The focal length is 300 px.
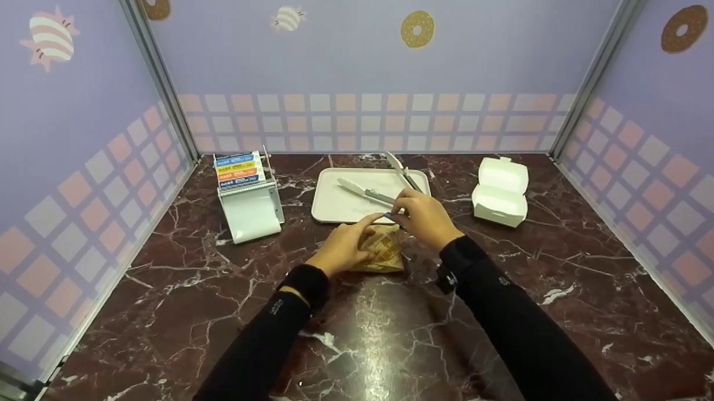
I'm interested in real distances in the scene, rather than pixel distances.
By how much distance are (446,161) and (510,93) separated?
271mm

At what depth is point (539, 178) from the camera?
89.2 cm

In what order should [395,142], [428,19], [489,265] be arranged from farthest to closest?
1. [395,142]
2. [428,19]
3. [489,265]

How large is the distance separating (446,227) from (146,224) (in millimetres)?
757

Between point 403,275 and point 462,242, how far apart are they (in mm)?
176

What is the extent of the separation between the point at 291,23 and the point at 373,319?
0.745m

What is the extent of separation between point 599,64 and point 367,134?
0.665 m

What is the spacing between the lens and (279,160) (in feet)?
3.180

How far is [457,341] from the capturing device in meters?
0.534

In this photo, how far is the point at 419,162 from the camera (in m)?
0.949

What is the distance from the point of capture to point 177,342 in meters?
0.525

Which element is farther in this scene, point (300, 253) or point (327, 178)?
point (327, 178)

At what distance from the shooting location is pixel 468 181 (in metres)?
0.884

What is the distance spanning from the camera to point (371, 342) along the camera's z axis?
52.6 cm

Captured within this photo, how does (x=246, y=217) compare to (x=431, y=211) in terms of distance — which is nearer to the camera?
(x=431, y=211)

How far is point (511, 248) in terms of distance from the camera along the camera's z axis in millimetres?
693

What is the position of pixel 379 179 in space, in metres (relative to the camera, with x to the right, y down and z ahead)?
(0.065, -0.059, 0.863)

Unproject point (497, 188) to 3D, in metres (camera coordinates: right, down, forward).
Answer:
(0.370, -0.030, 0.801)

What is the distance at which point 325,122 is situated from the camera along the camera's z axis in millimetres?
965

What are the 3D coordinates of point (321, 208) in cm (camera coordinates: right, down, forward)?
(-9.1, 2.2, 77.0)

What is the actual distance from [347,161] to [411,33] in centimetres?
39.2

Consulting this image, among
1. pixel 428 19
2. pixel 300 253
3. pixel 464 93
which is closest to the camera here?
pixel 300 253
